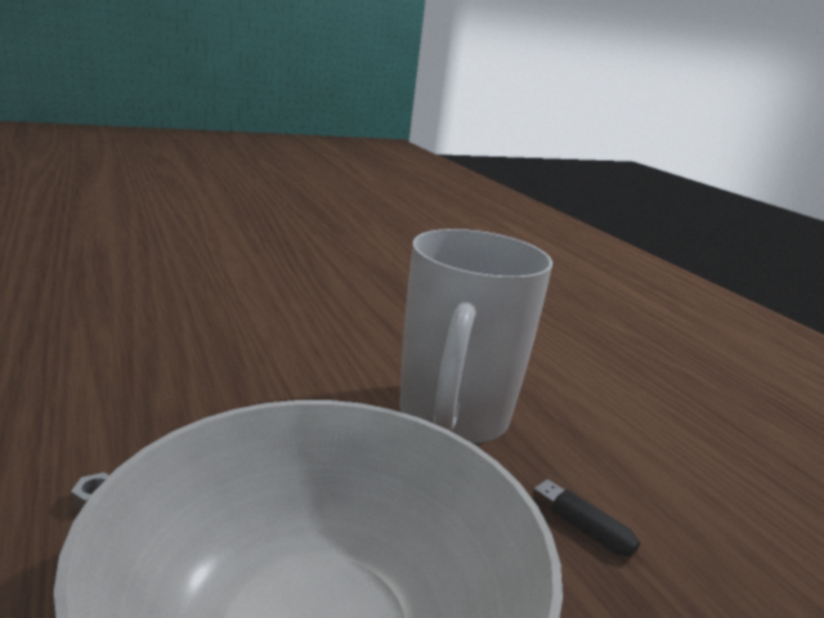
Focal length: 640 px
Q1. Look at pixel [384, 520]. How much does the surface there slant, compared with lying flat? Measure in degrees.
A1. 41

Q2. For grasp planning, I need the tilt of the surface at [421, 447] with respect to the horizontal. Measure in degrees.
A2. 67

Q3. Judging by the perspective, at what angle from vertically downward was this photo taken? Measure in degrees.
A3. 66

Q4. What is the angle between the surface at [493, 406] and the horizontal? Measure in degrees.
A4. 86

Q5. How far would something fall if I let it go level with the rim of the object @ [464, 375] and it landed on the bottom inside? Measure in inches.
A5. 3.9

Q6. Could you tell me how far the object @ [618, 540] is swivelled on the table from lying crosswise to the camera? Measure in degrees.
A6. 46

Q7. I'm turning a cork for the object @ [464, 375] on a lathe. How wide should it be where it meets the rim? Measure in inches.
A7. 2.9

